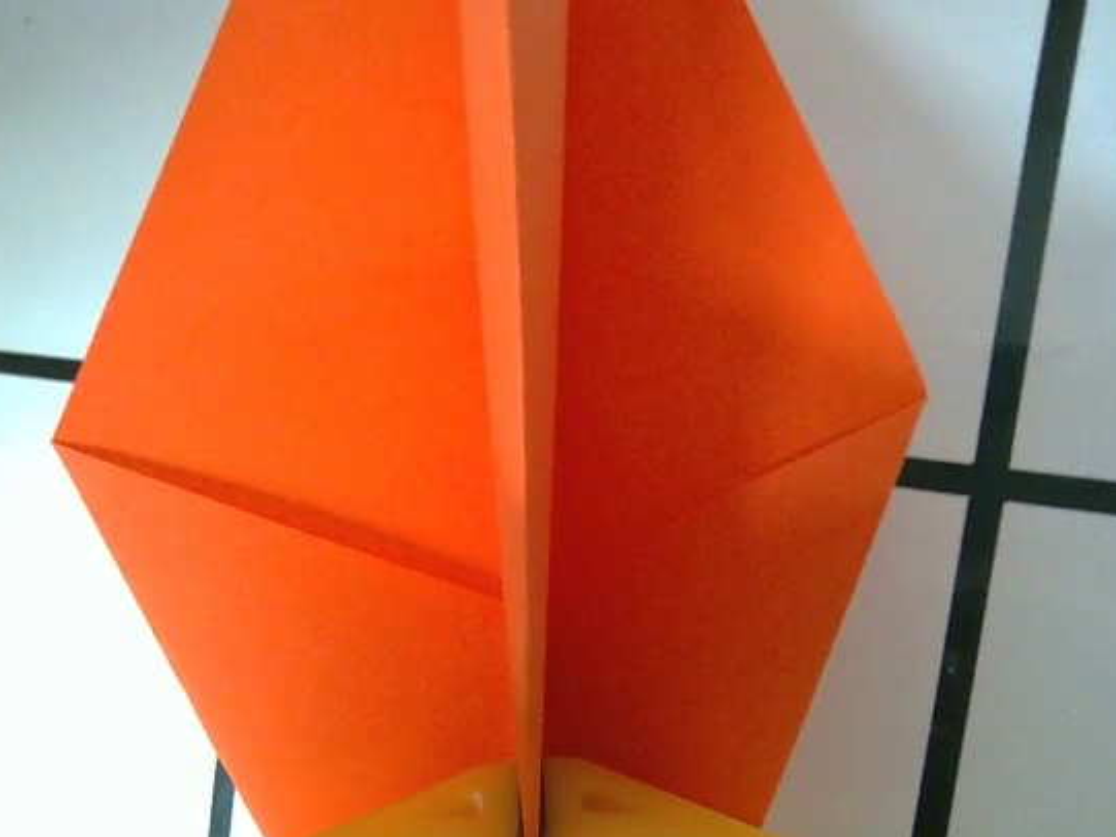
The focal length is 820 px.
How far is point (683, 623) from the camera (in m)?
0.089
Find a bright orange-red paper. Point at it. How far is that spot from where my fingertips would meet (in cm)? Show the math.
Where the fingertips would meet: at (533, 804), depth ≈ 9.3 cm
Bright orange-red paper: at (324, 452), depth ≈ 8.4 cm
Forward = object depth - fingertip depth = 8.4 - 9.3 = -0.9 cm
Right of the fingertips ≈ -2.2 cm
Down from the fingertips ≈ -4.0 cm
Total distance = √(forward² + right² + down²) = √((-0.9)² + (-2.2)² + (-4.0)²) = 4.7 cm
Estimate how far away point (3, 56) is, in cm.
13.8
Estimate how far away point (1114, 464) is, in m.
0.094
